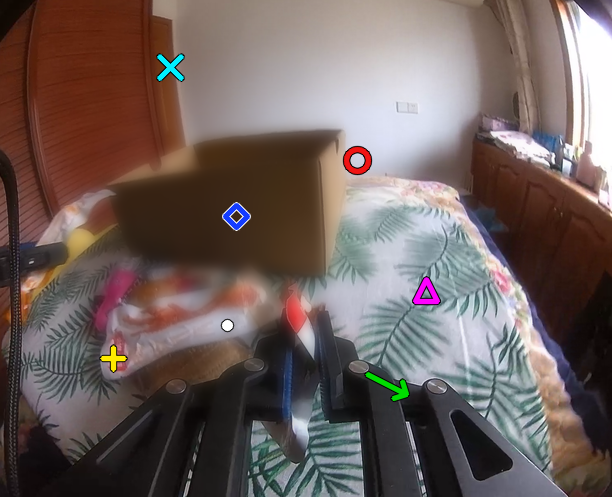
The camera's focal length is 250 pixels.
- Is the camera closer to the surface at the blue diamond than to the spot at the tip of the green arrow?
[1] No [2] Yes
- [1] No
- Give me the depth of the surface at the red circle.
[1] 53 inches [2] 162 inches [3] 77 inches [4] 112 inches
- [3] 77 inches
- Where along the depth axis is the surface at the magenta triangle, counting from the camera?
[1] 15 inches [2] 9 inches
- [2] 9 inches
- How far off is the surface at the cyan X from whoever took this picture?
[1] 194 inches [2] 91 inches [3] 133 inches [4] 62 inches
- [4] 62 inches
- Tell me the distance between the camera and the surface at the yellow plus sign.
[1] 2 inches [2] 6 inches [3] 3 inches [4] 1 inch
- [2] 6 inches
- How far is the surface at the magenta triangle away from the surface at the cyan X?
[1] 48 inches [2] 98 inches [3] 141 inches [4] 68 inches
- [2] 98 inches
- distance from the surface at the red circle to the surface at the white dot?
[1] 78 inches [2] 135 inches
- [1] 78 inches
